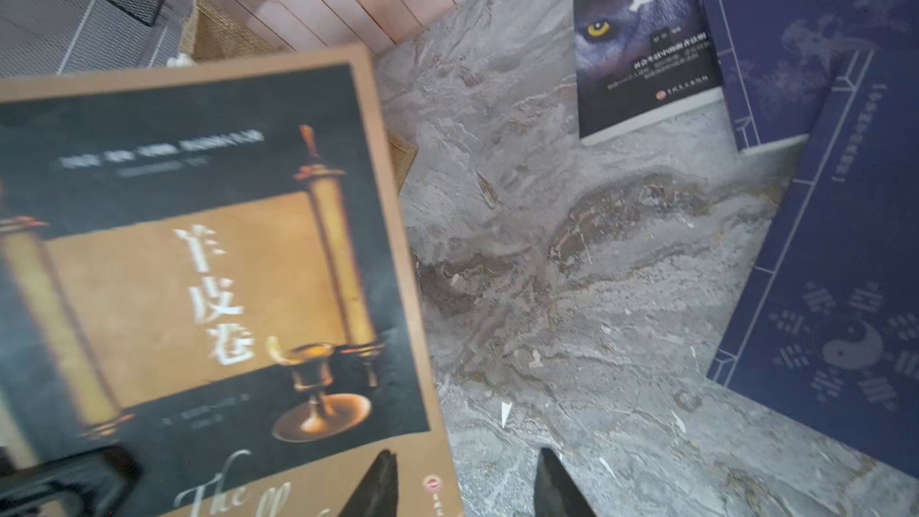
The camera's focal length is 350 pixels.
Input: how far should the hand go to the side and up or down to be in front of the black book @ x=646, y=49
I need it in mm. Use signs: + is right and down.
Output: [142, -114]
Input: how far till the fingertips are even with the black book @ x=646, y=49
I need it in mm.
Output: 266
